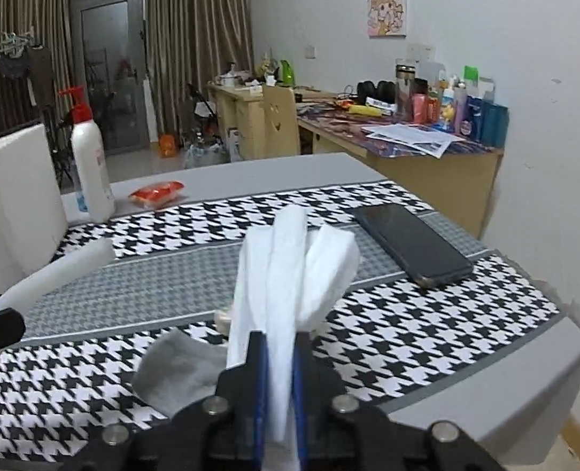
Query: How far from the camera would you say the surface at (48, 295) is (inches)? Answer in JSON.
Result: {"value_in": 10.9}
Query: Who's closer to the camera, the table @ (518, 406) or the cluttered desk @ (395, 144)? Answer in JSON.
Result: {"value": "table"}
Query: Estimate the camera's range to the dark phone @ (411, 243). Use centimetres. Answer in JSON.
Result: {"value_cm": 34.6}
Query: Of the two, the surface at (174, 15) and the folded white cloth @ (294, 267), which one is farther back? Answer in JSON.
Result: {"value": "surface at (174, 15)"}
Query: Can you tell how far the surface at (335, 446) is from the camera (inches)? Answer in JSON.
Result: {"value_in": 2.6}
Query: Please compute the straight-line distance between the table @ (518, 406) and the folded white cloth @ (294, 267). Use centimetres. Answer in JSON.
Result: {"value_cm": 20.8}
